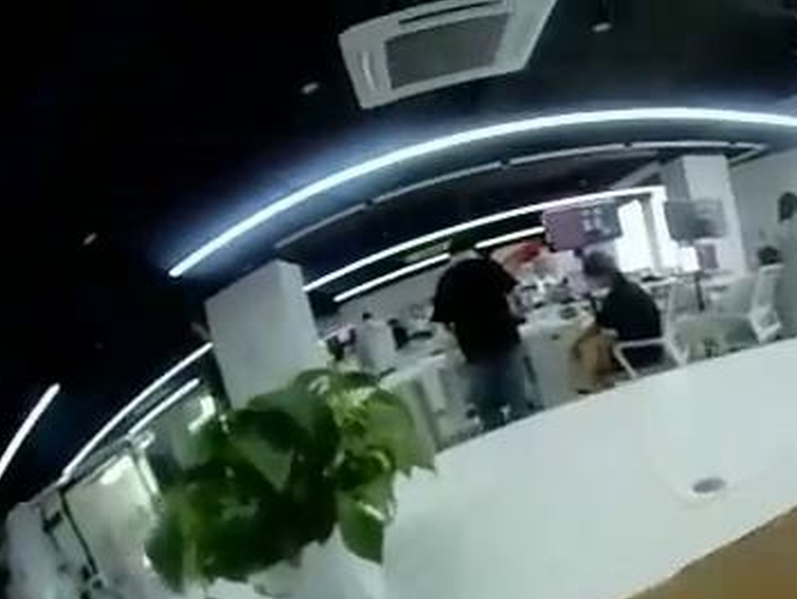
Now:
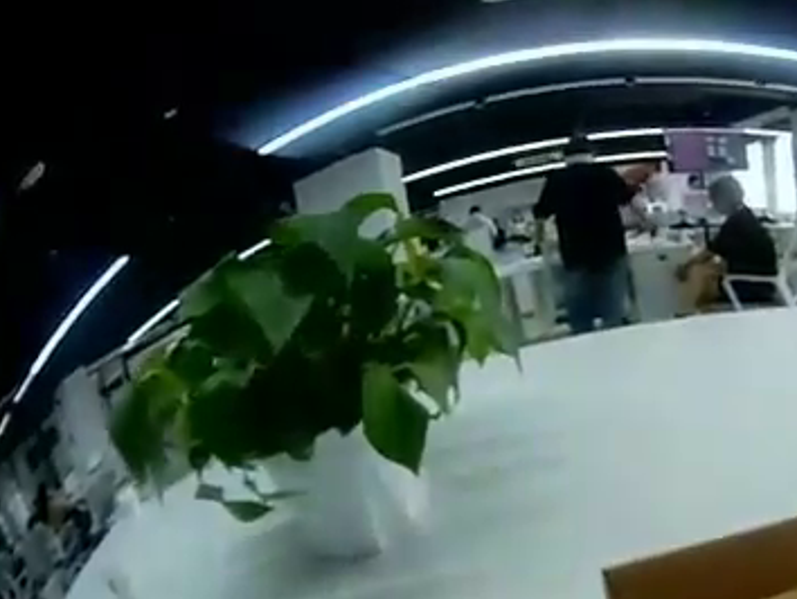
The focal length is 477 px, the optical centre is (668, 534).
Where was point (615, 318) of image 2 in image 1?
[521, 404]
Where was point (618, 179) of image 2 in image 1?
[502, 271]
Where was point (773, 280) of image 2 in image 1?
[660, 341]
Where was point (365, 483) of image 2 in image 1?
[343, 580]
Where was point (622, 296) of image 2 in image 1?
[523, 381]
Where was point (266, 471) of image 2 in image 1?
[261, 581]
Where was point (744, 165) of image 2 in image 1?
[619, 233]
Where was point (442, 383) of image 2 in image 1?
[383, 498]
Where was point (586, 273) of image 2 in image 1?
[487, 366]
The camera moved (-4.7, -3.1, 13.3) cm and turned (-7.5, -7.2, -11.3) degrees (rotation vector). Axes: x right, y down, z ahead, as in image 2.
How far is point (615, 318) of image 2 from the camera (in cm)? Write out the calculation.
Match in image 1: (521, 404)
Lens distortion: too large to triangulate
Depth ≈ 256.8 cm
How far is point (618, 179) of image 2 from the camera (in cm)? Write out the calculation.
Match in image 1: (502, 271)
Lens distortion: too large to triangulate
Depth ≈ 201.0 cm
